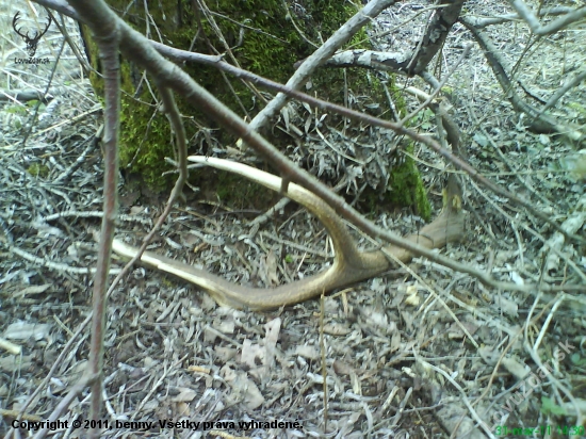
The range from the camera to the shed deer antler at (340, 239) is eight hundred sixty-eight millimetres.
